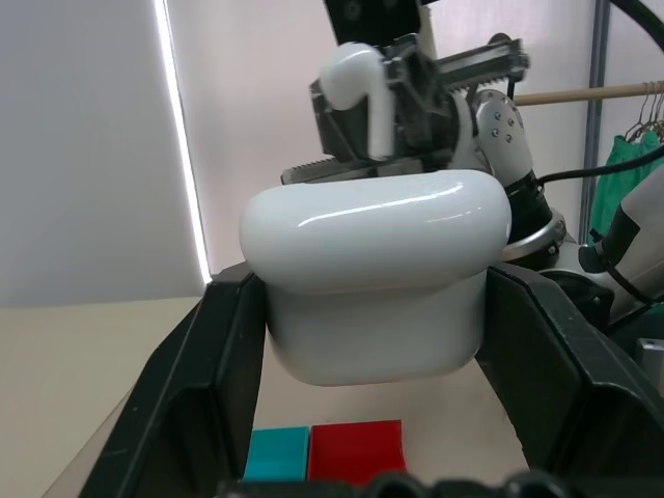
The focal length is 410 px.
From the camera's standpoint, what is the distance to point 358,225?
0.075m

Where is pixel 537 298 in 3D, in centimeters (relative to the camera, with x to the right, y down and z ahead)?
(3.7, 0.9, 7.4)

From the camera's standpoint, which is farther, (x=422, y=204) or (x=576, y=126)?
(x=576, y=126)

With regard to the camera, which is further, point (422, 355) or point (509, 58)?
point (509, 58)

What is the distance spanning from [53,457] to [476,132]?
45.6cm

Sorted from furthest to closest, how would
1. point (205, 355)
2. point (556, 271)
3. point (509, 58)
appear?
1. point (556, 271)
2. point (509, 58)
3. point (205, 355)

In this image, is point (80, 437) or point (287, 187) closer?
point (287, 187)

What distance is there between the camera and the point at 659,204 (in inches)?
11.00

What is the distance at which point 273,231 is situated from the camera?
0.075m

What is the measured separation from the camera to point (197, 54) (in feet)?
2.953

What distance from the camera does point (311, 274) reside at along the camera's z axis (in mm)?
76

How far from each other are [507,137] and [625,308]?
170mm

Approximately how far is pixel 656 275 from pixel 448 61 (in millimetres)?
254

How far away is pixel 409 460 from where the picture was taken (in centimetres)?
31.6

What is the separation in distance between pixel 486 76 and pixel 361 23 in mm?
55

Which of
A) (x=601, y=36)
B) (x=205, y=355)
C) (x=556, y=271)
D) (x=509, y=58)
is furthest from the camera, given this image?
(x=601, y=36)

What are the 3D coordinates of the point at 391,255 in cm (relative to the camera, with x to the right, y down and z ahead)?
(1.1, 0.1, 7.5)

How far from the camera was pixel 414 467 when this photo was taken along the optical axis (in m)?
0.309

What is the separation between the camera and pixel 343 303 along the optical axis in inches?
3.41

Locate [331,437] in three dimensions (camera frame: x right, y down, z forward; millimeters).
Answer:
(-1, 146, 316)

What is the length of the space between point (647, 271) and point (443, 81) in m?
0.256

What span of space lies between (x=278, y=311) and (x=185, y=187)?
0.932 metres

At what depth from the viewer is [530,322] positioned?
0.235 feet
